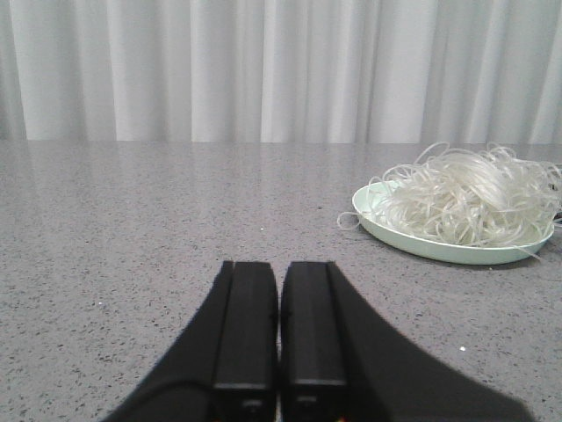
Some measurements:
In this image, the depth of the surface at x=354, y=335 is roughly 0.077m.
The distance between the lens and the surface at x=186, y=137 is 0.800m.
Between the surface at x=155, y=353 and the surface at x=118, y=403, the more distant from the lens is the surface at x=155, y=353.
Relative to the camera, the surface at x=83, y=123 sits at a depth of 0.787m.
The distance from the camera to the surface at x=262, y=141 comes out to 0.805m.
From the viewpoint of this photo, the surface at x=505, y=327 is 0.280m away.
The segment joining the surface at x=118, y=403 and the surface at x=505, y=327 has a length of 0.234m.
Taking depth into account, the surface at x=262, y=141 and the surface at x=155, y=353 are 0.588m apart.
